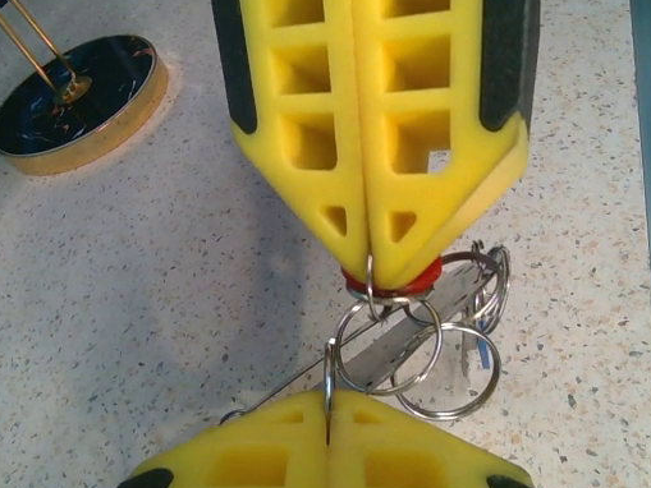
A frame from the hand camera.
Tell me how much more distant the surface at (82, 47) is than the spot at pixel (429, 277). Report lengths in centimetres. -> 35.4
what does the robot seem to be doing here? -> handling some linked metal rings
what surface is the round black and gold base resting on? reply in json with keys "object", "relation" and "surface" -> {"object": "round black and gold base", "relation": "on", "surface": "speckled countertop"}
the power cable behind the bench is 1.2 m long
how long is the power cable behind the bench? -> 1.2 m
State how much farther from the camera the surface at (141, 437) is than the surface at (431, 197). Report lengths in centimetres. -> 15.6
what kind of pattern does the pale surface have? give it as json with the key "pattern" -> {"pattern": "speckled"}
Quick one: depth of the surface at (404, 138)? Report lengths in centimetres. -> 8.5
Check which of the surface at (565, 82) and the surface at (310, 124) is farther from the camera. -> surface at (565, 82)
